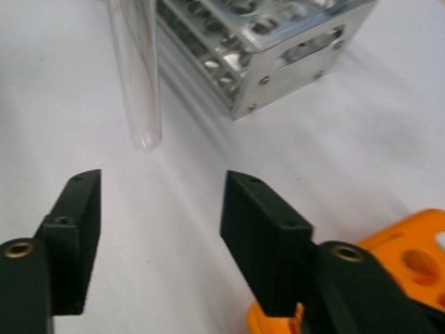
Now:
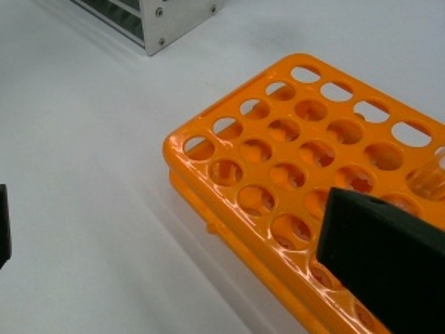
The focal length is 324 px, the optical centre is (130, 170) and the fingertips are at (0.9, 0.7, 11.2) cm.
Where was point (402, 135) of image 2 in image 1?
out of view
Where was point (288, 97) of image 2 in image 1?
[429, 276]
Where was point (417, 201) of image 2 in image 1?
out of view
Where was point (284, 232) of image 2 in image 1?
out of view
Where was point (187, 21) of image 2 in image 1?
[287, 88]
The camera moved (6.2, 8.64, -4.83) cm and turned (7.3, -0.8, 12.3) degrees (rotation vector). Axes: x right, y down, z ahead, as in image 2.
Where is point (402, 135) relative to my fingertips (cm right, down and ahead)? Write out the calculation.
Same point in image 1: out of view, so can't triangulate
Depth ~ 20.8 cm
Right of the camera ~ 17.7 cm
Down from the camera ~ -2.3 cm
From the fingertips = (right, down, depth) - fingertips = (17.7, -2.3, 20.8) - (0.9, 0.7, 11.2) = (16.8, -3.0, 9.6) cm
Between the fingers? no
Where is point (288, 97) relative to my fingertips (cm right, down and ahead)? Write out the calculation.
Same point in image 1: (429, 276)
Lens distortion: small
With the camera's turn undone = (429, 276) rotated by (-7.3, 0.8, -12.3) degrees = (470, 253)
Shift in x = 470 - 288 = 182 px
Pixels from centre = 470 - 130 = 340 px
Depth = (focal length * move right - pixels from centre * move ahead) / shift = (324 * 6.2 - 340 * (-4.83)) / 182 = (2008.8 - (-1642.2)) / 182 = 3651 / 182 = 20.1 cm
Right of the camera = (x - centre x) * depth / focal length = (288 - 130) * 20.1 / 324 = 9.8 cm
Down from the camera = (y - centre y) * depth / focal length = (97 - 170) * 20.1 / 324 = -4.5 cm
From the fingertips = (right, down, depth) - fingertips = (9.8, -4.5, 20.1) - (0.9, 0.7, 11.2) = (8.9, -5.2, 8.9) cm
Between the fingers? no
